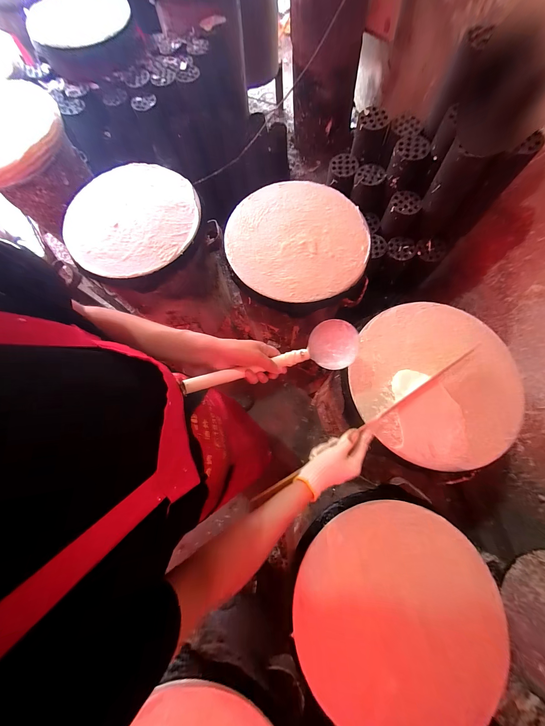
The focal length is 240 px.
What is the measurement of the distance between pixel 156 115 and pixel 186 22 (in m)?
0.436

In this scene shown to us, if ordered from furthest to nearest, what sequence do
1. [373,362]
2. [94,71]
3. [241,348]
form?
1. [94,71]
2. [373,362]
3. [241,348]

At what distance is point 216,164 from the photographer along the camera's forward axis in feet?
3.575

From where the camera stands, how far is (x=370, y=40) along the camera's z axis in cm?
127.1

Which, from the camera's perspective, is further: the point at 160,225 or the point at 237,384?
the point at 237,384

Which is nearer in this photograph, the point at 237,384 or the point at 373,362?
the point at 373,362

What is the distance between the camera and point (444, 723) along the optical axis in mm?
402

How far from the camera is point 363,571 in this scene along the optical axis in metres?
0.458

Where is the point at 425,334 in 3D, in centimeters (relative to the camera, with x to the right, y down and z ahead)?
(36.0, -6.8, 57.0)

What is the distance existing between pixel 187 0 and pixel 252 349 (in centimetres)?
156.1

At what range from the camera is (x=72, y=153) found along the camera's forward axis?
810 mm

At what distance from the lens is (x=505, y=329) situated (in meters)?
0.908

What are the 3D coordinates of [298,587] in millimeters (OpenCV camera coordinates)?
(48, 417, 451)

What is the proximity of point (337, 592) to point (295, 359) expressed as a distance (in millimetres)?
441

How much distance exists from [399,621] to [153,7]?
2.183 meters

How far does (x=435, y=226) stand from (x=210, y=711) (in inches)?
50.96

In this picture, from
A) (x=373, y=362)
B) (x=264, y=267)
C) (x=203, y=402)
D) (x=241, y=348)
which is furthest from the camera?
(x=264, y=267)

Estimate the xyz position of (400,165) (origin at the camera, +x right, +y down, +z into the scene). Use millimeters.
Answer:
(396, -614, 752)

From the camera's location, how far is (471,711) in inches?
16.29

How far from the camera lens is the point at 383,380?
538 millimetres

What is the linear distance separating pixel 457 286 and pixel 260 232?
942 millimetres

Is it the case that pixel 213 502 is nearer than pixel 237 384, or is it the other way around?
pixel 213 502

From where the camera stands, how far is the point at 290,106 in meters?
1.751
